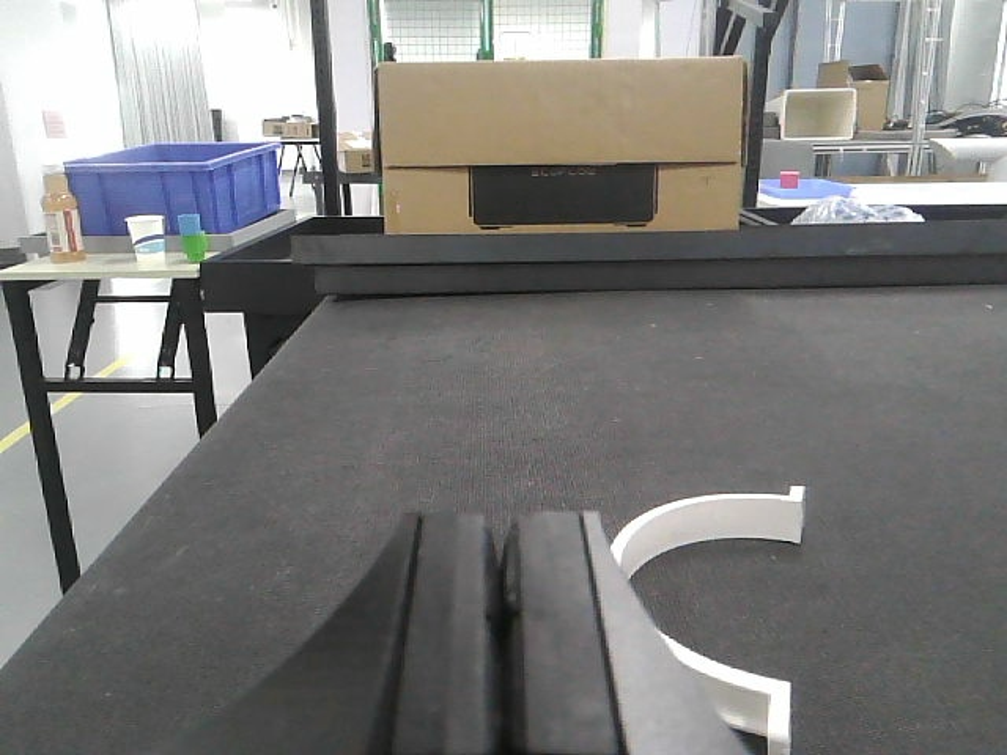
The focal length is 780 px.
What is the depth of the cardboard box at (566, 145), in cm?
99.6
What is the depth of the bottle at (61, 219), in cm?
156.0
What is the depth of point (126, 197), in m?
1.571
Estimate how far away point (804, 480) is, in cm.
50.9
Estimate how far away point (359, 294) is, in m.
1.039
